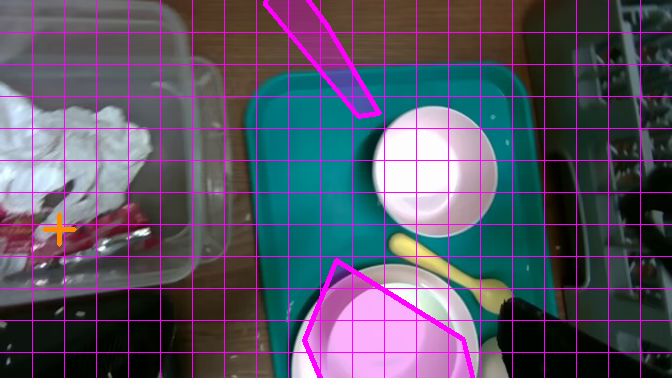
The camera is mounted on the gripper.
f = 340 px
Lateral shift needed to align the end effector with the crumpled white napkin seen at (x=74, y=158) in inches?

8.3 to the left

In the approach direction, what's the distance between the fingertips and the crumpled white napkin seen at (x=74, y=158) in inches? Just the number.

7.2

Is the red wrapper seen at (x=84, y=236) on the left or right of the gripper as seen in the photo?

left

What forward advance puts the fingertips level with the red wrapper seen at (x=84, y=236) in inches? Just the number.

6.0

